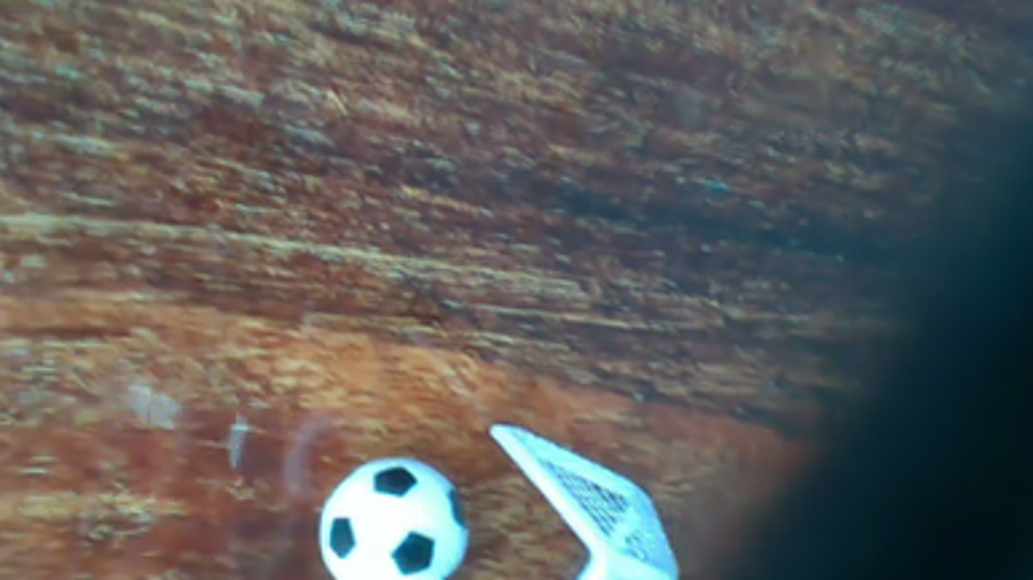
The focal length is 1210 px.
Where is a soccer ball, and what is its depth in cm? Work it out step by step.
Pixel: (395, 538)
Opposite edges: (320, 533), (465, 533)
Size in the image = 465 - 320 = 145 px
Physical size: about 3.5 cm
Distance from the camera = focal length * physical size / size in the image = 1210 * 3.5 / 145 = 29.2 cm
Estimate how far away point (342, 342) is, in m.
0.292
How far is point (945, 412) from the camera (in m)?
0.395
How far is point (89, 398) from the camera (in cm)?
27.1
